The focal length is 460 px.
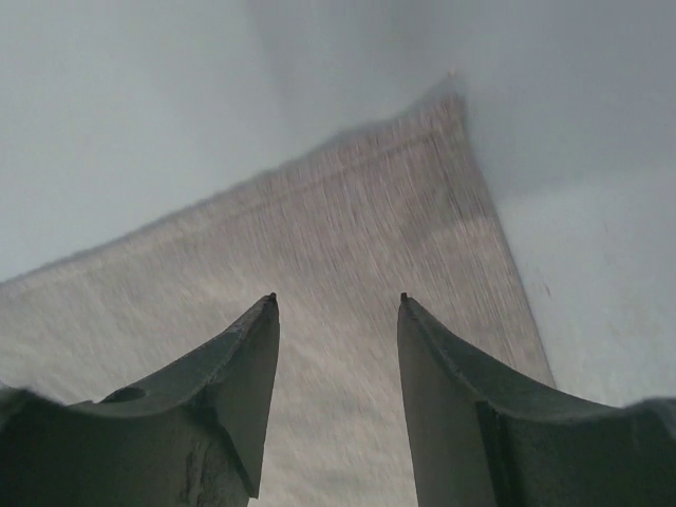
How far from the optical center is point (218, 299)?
0.24m

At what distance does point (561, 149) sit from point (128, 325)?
27.0 centimetres

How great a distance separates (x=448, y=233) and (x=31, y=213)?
27.5 cm

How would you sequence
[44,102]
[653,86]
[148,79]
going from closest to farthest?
[653,86] < [148,79] < [44,102]

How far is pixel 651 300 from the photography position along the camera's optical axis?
141mm

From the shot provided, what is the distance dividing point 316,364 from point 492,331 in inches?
3.60

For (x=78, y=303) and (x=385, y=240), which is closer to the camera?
(x=385, y=240)

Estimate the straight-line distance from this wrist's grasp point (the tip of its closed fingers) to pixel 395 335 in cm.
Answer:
5.5

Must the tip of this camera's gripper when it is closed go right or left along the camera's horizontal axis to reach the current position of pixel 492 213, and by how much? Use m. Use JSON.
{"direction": "right", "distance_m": 0.053}

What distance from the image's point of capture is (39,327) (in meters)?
0.36

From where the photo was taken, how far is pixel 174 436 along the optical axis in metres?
0.06

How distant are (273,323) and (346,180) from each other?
68mm

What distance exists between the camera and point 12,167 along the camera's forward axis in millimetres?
285

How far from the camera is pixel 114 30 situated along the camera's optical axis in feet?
0.66

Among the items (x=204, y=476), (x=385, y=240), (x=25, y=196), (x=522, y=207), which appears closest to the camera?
(x=204, y=476)

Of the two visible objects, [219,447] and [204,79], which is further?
[204,79]

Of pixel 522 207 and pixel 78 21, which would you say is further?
pixel 78 21

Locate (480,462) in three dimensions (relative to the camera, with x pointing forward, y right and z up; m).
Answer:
(0.063, 0.020, -0.029)

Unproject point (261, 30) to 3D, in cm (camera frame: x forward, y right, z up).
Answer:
(16.7, -2.8, 8.2)

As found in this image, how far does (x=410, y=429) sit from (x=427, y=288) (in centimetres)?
6.7

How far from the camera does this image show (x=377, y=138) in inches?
6.40

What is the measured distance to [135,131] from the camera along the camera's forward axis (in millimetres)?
220

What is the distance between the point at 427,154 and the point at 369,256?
49 millimetres

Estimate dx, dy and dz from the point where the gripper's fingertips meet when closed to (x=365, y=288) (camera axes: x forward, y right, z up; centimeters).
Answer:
(4.3, 1.2, 0.2)

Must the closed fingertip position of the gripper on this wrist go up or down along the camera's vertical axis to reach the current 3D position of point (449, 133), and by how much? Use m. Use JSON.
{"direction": "up", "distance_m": 0.056}

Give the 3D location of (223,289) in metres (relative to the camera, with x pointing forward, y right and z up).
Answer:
(0.236, -0.059, -0.019)

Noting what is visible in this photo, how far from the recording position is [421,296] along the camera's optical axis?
18.0cm
